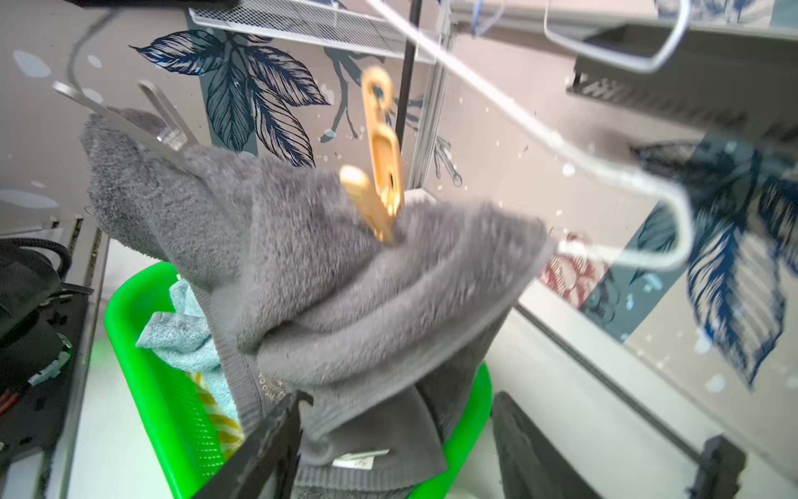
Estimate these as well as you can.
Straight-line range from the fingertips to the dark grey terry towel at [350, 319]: 2.3 in.
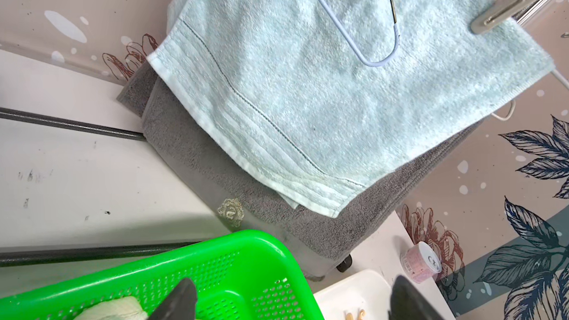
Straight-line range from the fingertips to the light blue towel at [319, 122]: 9.5 in.
